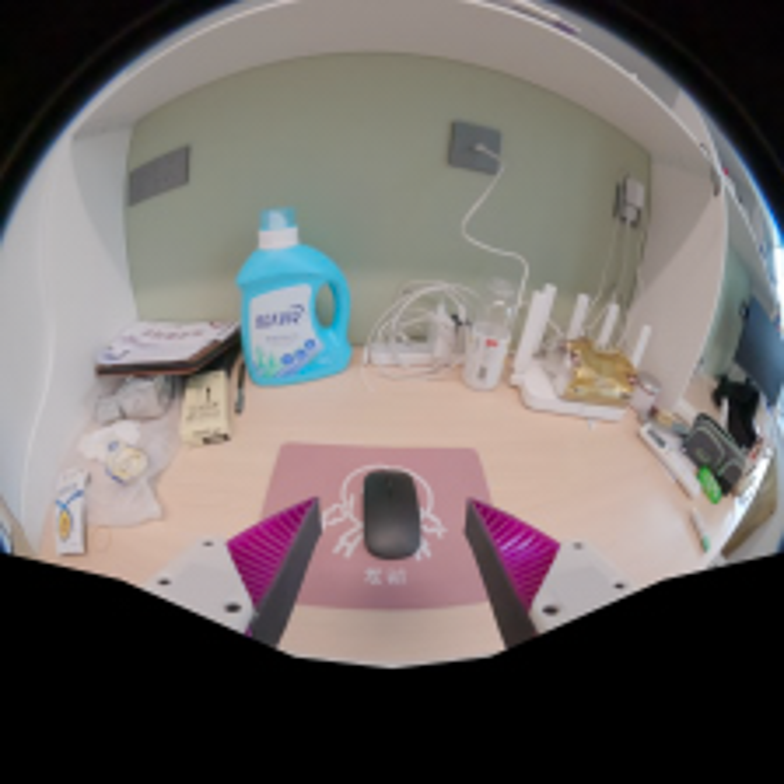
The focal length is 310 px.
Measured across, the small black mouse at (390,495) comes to 5.3 cm.
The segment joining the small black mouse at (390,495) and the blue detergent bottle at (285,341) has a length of 27.7 cm.
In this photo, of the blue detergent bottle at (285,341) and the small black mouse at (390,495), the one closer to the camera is the small black mouse.
